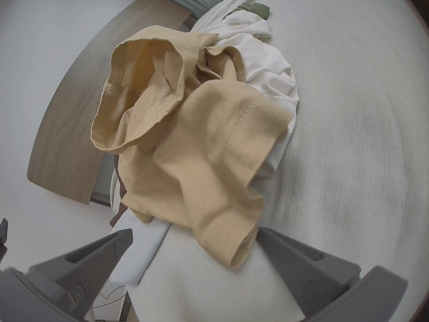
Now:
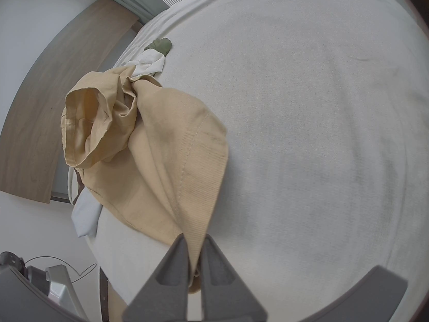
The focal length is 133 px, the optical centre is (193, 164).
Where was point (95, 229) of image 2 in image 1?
[138, 280]
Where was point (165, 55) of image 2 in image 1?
[264, 19]
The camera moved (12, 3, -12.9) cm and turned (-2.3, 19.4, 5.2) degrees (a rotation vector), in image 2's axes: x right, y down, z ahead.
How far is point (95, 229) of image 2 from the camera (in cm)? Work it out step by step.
In image 1: (138, 280)
Lens distortion: too large to triangulate
Depth by eye ≈ 26.4 cm
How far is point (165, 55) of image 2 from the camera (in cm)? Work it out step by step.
In image 1: (264, 19)
Lens distortion: too large to triangulate
Depth by eye ≈ 28.1 cm
